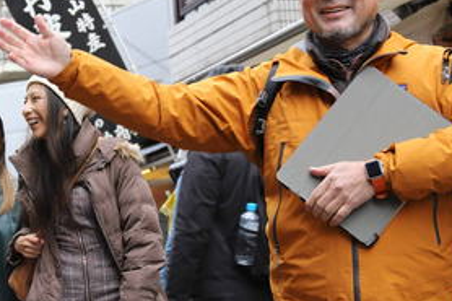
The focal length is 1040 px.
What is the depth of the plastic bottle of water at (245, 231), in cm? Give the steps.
Edge pixels: (252, 202), (242, 267)
Real size ≈ 33.3 cm
Apparent size = √((252 - 242)² + (267 - 202)²) = 66 px
Distance = focal length · real size / apparent size = 1040 · 33.3 / 66 = 524.7 cm
